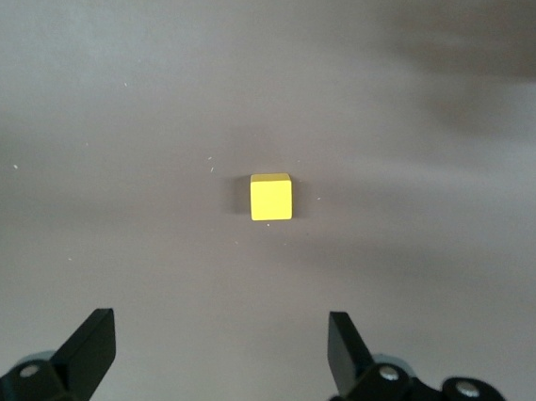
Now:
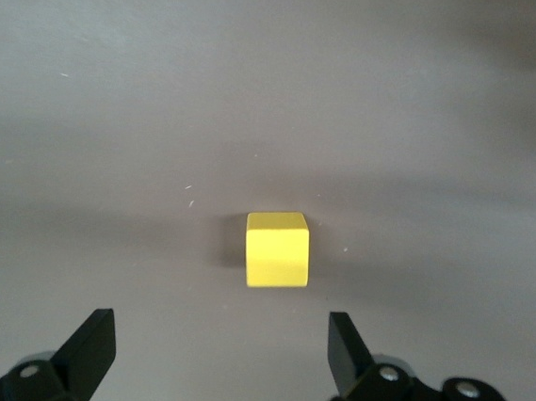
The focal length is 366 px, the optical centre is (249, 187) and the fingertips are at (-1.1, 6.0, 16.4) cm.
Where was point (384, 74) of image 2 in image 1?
[339, 77]
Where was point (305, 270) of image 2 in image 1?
[290, 208]
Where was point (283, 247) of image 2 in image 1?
[275, 193]
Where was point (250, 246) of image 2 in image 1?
[253, 194]
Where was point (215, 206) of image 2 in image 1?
[228, 171]
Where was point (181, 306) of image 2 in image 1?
[205, 242]
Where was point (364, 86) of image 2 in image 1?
[326, 85]
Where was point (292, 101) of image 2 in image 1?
[277, 96]
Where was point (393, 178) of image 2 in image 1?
[350, 148]
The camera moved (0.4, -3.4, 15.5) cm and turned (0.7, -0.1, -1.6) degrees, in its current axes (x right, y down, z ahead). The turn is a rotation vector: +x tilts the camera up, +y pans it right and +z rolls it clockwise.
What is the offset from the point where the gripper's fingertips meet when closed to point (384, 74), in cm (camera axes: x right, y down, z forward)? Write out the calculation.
In image 1: (339, 77)
Lens distortion: small
With the camera's turn undone = (339, 77) rotated by (-0.7, 0.1, 1.6) degrees = (342, 84)
Parallax in x = 342 - 384 = -42 px
Pixels from centre = 342 - 249 = 93 px
Depth = (focal length * move right - pixels from centre * move ahead) / parallax = (366 * 0.4 - 93 * 15.5) / (-42) = (146.4 - 1441.5) / (-42) = -1295.1 / (-42) = 30.8 cm
Right of the camera ~ 11.5 cm
Down from the camera ~ -9.6 cm
From the fingertips = (right, down, depth) - fingertips = (11.5, -9.6, 30.8) - (-1.1, 6.0, 16.4) = (12.6, -15.6, 14.4) cm
Would the fingertips close on that exact spot? no
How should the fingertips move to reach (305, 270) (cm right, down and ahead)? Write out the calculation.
In image 1: (290, 208)
Lens distortion: small
With the camera's turn undone = (290, 208) rotated by (-0.7, 0.1, 1.6) degrees = (290, 214)
Parallax in y = 214 - 270 = -56 px
Pixels from centre = 214 - 187 = 27 px
Depth = (focal length * move down - pixels from centre * move ahead) / parallax = (366 * (-3.4) - 27 * 15.5) / (-56) = (-1244.4 - 418.5) / (-56) = -1662.9 / (-56) = 29.7 cm
Right of the camera = (x - centre x) * depth / focal length = (305 - 249) * 29.7 / 366 = 4.5 cm
Down from the camera = (y - centre y) * depth / focal length = (270 - 187) * 29.7 / 366 = 6.7 cm
From the fingertips = (right, down, depth) - fingertips = (4.5, 6.7, 29.7) - (-1.1, 6.0, 16.4) = (5.6, 0.7, 13.3) cm
Would the fingertips close on that exact spot? no
